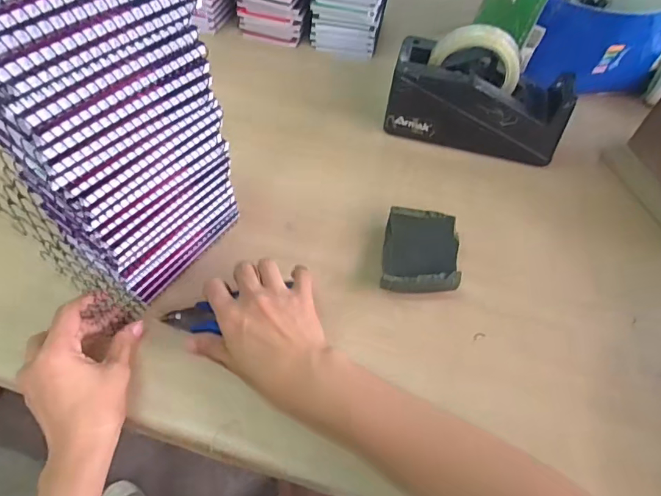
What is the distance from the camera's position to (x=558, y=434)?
40.6cm

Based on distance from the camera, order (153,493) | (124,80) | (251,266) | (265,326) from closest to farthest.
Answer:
(124,80) < (265,326) < (251,266) < (153,493)

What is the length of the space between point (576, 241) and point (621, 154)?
0.15 metres

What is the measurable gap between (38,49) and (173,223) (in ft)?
0.59

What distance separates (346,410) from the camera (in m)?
0.33

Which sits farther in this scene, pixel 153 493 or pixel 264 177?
pixel 153 493

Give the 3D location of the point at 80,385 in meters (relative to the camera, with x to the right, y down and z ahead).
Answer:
(-0.183, 0.100, 0.341)

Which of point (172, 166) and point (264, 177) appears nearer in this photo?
point (172, 166)

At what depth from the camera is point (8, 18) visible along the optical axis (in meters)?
0.22

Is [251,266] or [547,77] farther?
[547,77]

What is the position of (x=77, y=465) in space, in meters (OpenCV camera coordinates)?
(-0.174, 0.150, 0.322)

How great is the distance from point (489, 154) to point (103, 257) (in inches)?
17.86

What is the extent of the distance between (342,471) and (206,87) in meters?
0.31

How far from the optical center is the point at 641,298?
18.68 inches

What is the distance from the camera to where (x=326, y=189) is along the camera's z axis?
1.683ft

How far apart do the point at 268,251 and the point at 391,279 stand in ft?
0.42

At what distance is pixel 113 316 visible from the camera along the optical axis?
395 millimetres

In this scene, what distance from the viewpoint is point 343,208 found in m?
0.50

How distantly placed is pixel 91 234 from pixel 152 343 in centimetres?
12.3

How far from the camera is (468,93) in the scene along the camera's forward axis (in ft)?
1.70

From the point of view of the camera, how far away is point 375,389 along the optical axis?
0.34 meters

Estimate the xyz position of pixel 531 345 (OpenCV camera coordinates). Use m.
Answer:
(0.188, 0.091, 0.440)

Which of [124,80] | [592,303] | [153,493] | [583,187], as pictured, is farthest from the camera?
[153,493]
